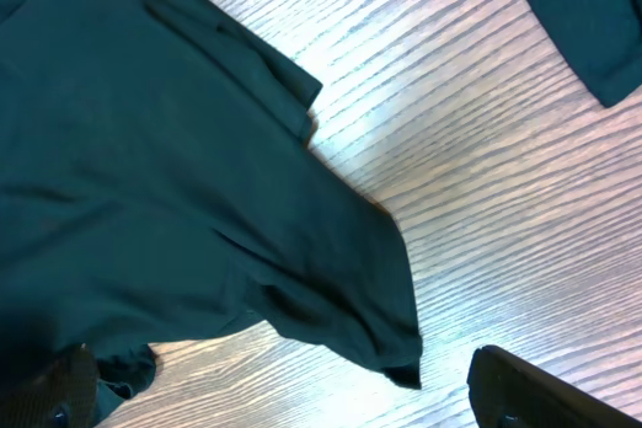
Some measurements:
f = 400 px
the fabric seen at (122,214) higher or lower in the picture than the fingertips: higher
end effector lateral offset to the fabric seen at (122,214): 13.2 centimetres to the left
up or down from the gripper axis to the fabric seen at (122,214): down
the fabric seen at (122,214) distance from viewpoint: 32.7 centimetres
